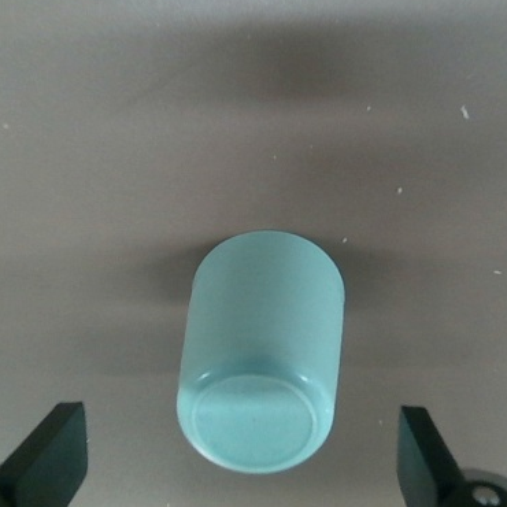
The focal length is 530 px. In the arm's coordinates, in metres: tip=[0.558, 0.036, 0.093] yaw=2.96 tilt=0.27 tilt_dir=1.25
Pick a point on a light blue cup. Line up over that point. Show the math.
Light blue cup: at (266, 308)
Where the gripper would land: (251, 393)
Gap right in the picture ≈ 0.003 m
Gap up in the picture ≈ 0.011 m
Picture right, in the arm's axes = (cos(yaw), sin(yaw)) = (cos(2.96), sin(2.96)) = (-0.984, 0.181)
Picture up, in the arm's axes = (-sin(yaw), cos(yaw)) = (-0.181, -0.984)
Move = gap right * picture right + gap up * picture up = 0.003 * (-0.984, 0.181) + 0.011 * (-0.181, -0.984) = (-0.005, -0.010) m
Target = tip + move = (0.558, 0.036) + (-0.005, -0.010) = (0.553, 0.026) m
Length of the move = sqrt((-0.005)^2 + (-0.010)^2) = 0.011 m
Lined up before the move (within 0.02 m)? 0.011 < 0.02, so yes
